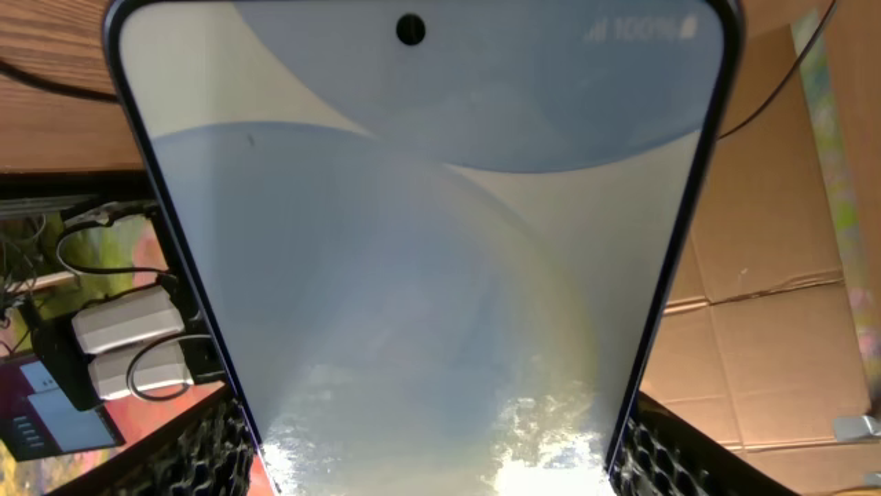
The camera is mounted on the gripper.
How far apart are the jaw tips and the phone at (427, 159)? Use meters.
approx. 0.059 meters
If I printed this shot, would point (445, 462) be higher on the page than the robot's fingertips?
no
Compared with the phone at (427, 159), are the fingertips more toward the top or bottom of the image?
bottom
